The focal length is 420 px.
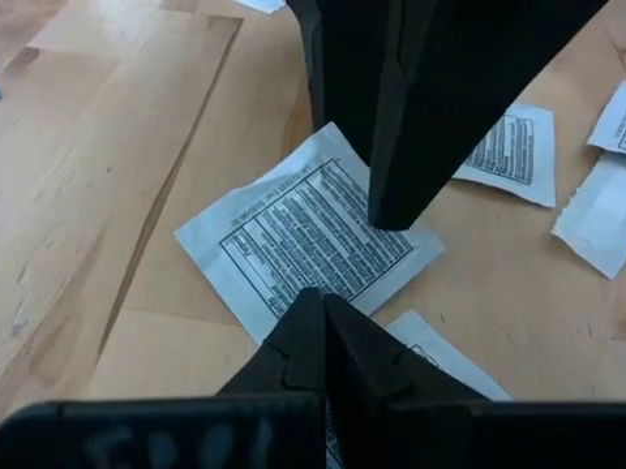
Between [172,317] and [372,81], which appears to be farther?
[372,81]

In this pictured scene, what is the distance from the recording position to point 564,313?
0.119 metres

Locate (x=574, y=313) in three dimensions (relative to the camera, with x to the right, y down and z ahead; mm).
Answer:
(71, 22, 119)

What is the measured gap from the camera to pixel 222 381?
0.100 meters

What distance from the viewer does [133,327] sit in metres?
0.106

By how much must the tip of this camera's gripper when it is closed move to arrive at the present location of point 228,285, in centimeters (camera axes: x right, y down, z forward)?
(-2.7, -0.6, 0.5)

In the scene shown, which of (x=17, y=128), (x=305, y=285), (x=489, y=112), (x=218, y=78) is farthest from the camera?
(x=218, y=78)

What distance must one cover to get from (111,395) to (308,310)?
0.051 meters

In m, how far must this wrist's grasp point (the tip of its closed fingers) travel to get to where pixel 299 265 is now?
0.017

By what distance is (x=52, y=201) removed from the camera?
0.415 ft

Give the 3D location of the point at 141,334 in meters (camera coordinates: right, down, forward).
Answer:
(-0.044, 0.026, 0.105)

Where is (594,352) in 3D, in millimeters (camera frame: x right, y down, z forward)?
(73, 31, 113)

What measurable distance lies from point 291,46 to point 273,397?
0.176 meters

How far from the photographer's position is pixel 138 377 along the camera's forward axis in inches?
3.90

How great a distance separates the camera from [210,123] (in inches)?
5.97

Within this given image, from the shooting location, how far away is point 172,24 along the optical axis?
18.7cm

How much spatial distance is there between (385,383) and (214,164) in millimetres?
99

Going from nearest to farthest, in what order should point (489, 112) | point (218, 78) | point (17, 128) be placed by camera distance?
point (489, 112), point (17, 128), point (218, 78)

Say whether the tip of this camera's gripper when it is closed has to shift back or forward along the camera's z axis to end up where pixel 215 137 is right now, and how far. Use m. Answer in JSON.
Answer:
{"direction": "forward", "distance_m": 0.038}

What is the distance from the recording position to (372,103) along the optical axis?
0.133 m

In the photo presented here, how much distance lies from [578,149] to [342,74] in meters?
0.094

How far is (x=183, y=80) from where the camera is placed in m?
0.165

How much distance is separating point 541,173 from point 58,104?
0.175 metres

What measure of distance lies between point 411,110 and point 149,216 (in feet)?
0.268

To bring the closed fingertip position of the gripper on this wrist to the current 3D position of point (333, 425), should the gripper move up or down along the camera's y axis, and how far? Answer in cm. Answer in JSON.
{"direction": "down", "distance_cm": 2.2}

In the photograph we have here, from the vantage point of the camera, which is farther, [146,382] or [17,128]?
[17,128]

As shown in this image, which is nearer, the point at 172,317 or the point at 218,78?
the point at 172,317
